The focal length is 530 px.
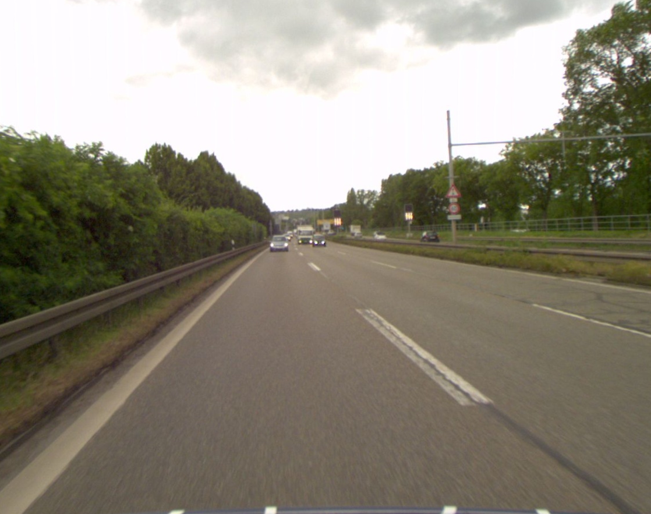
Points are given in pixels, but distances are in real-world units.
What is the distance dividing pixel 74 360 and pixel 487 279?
13012 millimetres

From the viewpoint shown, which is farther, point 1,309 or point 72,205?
point 72,205

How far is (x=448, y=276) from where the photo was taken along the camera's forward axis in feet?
58.1

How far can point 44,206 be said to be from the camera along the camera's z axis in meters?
7.00

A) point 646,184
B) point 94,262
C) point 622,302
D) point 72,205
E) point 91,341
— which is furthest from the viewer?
point 646,184

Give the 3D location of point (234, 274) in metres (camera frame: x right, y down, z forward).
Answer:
(-4.00, 0.72, 22.13)

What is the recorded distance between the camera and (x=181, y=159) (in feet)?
151

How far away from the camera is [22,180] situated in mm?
6683

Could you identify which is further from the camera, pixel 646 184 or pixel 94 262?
pixel 646 184

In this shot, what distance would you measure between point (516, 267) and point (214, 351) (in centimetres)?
1558

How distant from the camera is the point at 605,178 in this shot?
60115mm

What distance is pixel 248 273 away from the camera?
22542mm

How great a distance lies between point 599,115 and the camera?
133 ft

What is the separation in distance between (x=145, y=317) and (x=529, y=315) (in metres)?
6.95

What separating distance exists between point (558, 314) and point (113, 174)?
29.6 feet

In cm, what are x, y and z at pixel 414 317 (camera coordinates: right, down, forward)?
(151, 108, 974)

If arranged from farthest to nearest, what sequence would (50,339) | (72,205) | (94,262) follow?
(94,262)
(72,205)
(50,339)

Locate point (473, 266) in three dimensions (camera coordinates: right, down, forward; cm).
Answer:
(580, 34, 2238)

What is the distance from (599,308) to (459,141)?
21.1 meters

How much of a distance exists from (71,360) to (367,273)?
13.8 m

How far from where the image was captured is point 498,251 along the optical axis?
23.3 meters

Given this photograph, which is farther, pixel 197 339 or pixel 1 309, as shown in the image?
pixel 197 339

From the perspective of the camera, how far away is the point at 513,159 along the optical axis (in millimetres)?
60299
